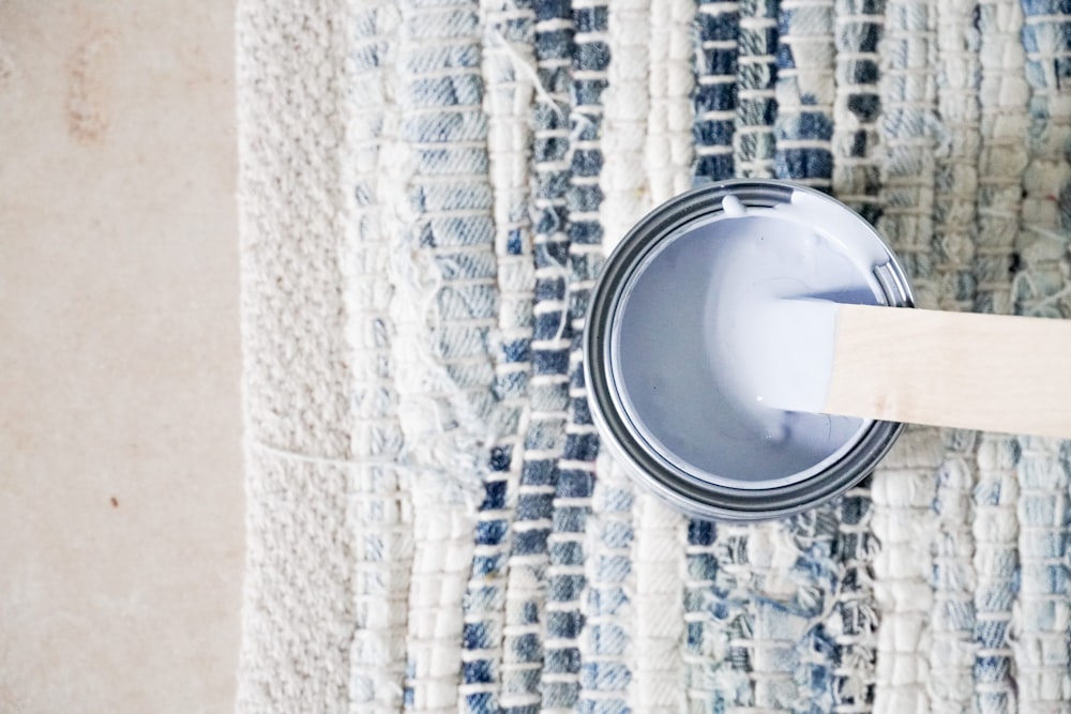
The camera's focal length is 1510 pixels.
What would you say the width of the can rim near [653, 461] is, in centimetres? 10.3 cm
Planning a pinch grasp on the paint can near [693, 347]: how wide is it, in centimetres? 10.2 cm
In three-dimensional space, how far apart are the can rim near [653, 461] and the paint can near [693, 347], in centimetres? 3.8 cm
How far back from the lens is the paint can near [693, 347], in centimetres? 46.8 cm
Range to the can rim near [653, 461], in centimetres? 46.0 cm
